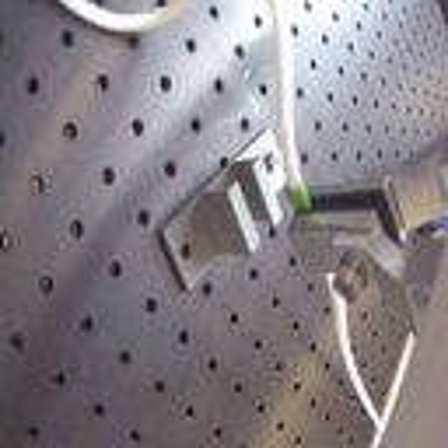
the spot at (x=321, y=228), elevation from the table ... 95 millimetres
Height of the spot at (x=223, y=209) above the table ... 19 millimetres
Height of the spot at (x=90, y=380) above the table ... 0 millimetres
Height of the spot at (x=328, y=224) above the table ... 97 millimetres
